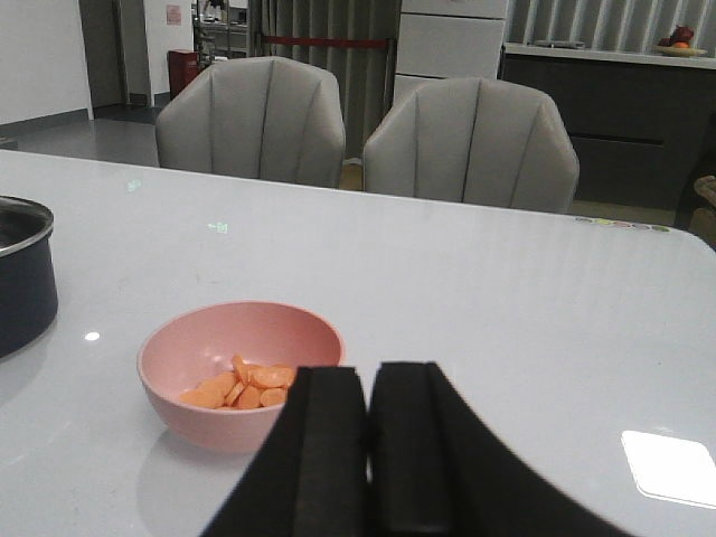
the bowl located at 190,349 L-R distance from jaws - 5.0 in to the left
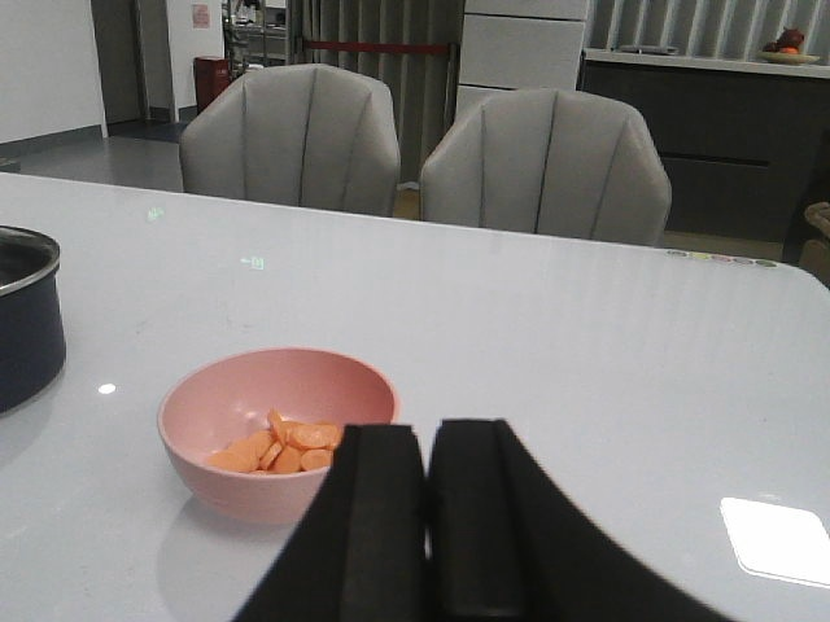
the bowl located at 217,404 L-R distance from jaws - 5.1 in to the left
